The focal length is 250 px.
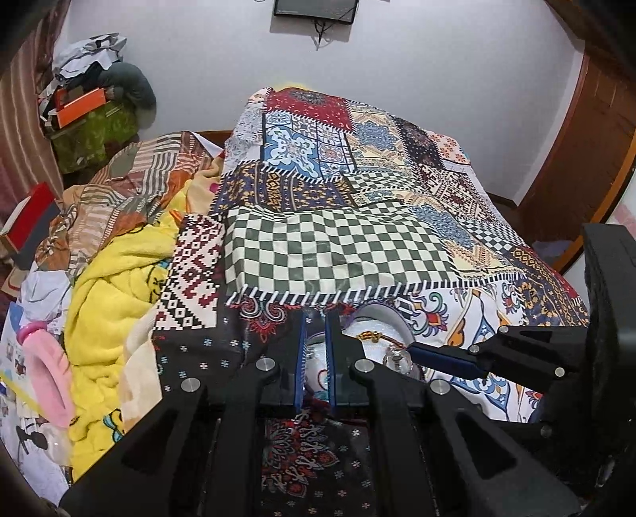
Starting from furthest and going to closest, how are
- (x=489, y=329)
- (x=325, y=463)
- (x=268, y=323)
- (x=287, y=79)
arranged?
(x=287, y=79)
(x=489, y=329)
(x=268, y=323)
(x=325, y=463)

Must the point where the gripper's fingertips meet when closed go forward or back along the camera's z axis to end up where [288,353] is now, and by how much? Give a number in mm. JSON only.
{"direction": "back", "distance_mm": 44}

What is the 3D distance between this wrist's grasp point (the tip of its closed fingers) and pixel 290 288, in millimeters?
97

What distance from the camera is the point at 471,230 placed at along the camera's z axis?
428 millimetres

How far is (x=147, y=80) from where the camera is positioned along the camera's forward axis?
829 mm

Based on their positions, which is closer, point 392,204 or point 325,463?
point 325,463

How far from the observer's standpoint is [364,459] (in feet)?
0.440

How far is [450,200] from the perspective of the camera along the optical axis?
1.777 feet

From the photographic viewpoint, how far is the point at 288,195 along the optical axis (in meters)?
0.421

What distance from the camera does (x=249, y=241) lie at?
236 mm

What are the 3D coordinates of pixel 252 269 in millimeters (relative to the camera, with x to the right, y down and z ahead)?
(-60, 12, 214)

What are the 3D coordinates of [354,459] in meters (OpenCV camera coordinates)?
(0.026, 0.151, 0.133)

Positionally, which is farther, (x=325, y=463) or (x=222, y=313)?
(x=222, y=313)

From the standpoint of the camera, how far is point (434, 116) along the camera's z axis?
126.1 centimetres

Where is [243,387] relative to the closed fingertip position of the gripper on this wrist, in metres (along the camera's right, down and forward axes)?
(-0.023, 0.006, -0.064)

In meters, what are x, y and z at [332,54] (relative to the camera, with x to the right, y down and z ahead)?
(0.073, -1.074, 0.974)

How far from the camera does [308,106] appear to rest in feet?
1.815

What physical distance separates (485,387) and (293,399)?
0.782ft

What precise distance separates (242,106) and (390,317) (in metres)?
1.430

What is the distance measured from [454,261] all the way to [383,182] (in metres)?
0.242

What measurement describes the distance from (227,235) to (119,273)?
0.568ft

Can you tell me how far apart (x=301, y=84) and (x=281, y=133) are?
95.2 cm

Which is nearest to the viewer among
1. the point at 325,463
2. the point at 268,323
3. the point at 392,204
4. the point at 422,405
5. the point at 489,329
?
the point at 422,405

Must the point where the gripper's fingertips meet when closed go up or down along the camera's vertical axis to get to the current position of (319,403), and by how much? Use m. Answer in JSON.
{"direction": "down", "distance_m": 0.069}

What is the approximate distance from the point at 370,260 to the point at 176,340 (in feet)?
0.662

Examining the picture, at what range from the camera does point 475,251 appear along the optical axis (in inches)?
11.81
